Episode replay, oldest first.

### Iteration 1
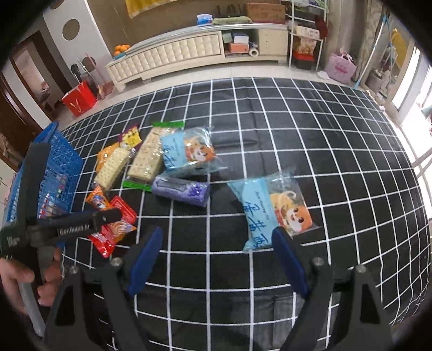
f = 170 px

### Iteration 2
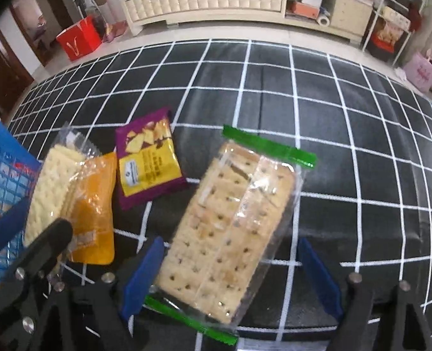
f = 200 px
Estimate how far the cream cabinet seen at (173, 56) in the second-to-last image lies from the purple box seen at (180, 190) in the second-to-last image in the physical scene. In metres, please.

1.451 metres

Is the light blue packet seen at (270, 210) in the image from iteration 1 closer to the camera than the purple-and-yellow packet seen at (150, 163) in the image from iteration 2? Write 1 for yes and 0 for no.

0


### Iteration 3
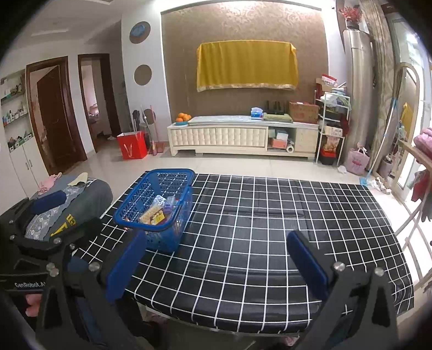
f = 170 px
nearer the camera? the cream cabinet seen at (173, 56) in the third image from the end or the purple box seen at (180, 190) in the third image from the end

The purple box

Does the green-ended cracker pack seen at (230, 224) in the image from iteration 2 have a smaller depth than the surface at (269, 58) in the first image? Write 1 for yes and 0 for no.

1

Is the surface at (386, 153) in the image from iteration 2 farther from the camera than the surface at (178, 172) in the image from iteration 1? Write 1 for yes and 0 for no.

0

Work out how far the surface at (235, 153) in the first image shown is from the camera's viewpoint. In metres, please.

0.237 metres

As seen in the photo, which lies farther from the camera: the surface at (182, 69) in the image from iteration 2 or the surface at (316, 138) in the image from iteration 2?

The surface at (182, 69) in the image from iteration 2

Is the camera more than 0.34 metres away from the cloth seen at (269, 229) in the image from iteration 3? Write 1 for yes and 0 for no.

1

